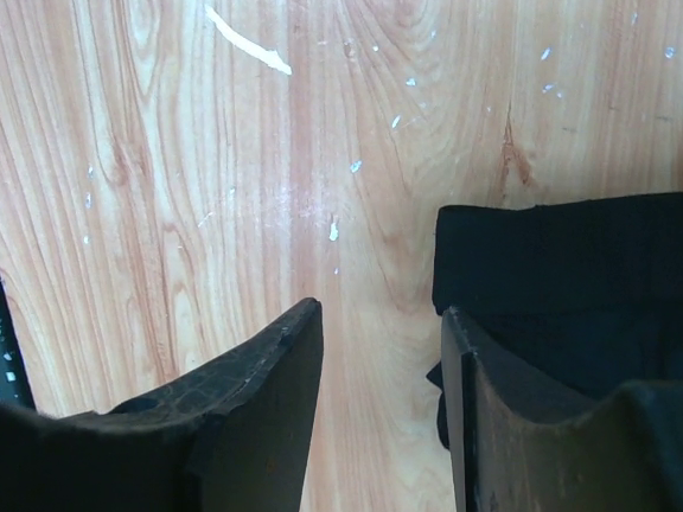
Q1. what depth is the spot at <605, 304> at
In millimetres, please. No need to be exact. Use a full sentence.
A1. The picture puts the spot at <605, 304> at a depth of 169 millimeters.

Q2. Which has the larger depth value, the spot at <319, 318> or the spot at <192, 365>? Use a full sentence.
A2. Between the spot at <319, 318> and the spot at <192, 365>, the greater distance from the camera belongs to the spot at <192, 365>.

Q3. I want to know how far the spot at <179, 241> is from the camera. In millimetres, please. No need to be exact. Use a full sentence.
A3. The spot at <179, 241> appears at a camera distance of 204 millimeters.

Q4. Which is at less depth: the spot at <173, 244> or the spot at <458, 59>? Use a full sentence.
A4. Between the spot at <458, 59> and the spot at <173, 244>, the nearer to the camera turns out to be the spot at <458, 59>.

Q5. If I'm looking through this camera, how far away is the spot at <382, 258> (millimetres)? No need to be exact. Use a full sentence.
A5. From the viewpoint of this photo, the spot at <382, 258> is 194 millimeters away.

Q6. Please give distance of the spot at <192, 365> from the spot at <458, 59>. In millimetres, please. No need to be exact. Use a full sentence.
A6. The actual distance between the spot at <192, 365> and the spot at <458, 59> is close to 161 millimeters.

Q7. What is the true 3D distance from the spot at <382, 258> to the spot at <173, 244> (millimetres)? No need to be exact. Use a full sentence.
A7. The spot at <382, 258> and the spot at <173, 244> sit about 81 millimeters from each other.

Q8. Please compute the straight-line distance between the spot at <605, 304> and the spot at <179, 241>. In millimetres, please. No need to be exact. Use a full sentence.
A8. The distance of the spot at <605, 304> from the spot at <179, 241> is about 160 millimeters.

